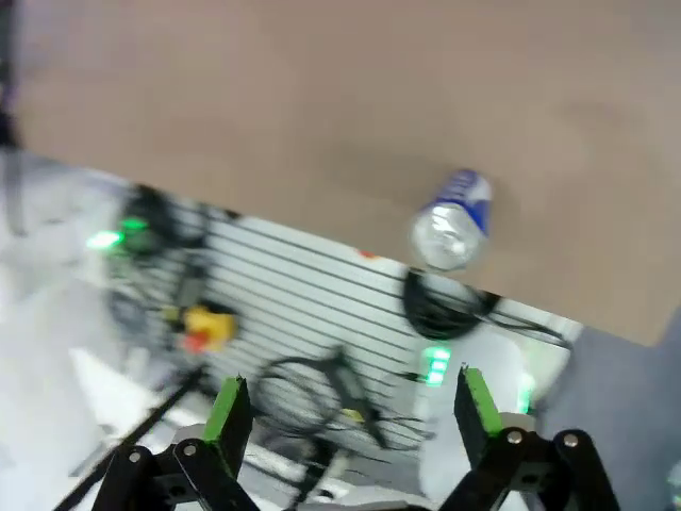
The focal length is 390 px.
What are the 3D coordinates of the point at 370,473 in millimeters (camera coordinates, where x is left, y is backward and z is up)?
(-52, -714, -426)

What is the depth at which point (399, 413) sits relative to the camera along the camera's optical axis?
0.642m

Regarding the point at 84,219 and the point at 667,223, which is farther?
the point at 84,219

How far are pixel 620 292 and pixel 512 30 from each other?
0.277m

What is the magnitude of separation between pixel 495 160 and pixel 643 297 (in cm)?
21.9

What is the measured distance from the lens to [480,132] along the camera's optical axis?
324mm

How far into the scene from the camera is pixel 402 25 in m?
0.306

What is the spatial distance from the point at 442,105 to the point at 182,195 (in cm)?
33.7

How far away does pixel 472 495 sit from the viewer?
0.078 m

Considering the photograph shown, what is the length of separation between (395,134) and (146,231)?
0.521 meters

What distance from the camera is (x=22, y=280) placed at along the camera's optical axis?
0.518 meters

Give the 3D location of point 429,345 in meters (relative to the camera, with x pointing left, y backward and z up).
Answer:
(-0.125, -0.558, -0.120)

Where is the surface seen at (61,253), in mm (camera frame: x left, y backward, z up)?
(496, -552, 18)

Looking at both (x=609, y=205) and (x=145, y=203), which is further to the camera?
(x=145, y=203)

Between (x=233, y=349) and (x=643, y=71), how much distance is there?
77.0 cm

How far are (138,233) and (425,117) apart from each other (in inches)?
22.39

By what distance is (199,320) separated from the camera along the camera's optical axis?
65.8 cm

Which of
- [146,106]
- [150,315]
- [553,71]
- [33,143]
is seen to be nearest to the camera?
[553,71]

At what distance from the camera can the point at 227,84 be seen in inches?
15.32

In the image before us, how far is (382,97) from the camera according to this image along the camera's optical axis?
341 mm

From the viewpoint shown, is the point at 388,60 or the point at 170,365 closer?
the point at 388,60

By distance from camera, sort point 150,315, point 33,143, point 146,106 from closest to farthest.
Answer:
point 146,106 < point 33,143 < point 150,315

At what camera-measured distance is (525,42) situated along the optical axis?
27.5 cm
